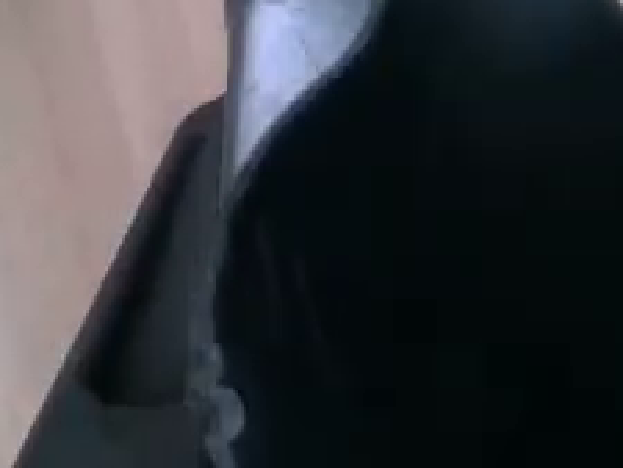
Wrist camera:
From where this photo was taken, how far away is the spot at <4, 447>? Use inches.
15 in
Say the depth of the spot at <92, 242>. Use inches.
17 in
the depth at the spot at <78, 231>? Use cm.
41 cm
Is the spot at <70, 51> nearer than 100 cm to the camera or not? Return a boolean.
true
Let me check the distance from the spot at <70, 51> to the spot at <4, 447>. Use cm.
18 cm
